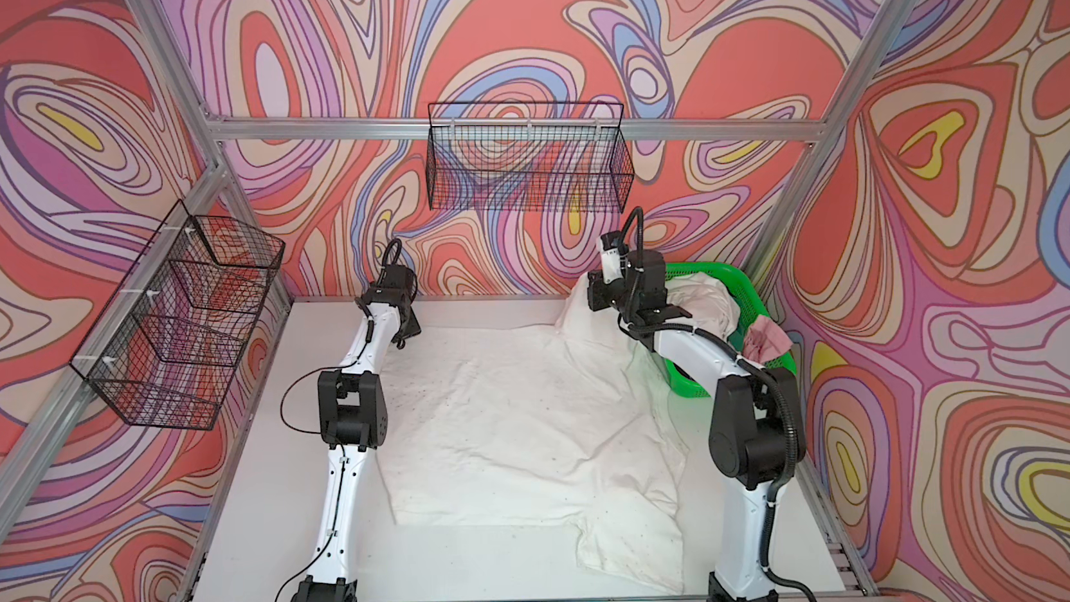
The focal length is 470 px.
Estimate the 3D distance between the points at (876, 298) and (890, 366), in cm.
12.0
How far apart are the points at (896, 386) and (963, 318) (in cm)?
15.4
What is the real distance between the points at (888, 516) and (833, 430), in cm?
17.8
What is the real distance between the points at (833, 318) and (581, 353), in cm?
49.8
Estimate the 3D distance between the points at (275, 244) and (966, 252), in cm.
108.9
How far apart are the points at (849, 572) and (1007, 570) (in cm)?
25.2
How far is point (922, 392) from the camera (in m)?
0.733
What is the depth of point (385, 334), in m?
0.830
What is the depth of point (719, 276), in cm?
117.9
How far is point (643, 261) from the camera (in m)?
0.768
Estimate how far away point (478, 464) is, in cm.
93.1
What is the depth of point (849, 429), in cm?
89.0
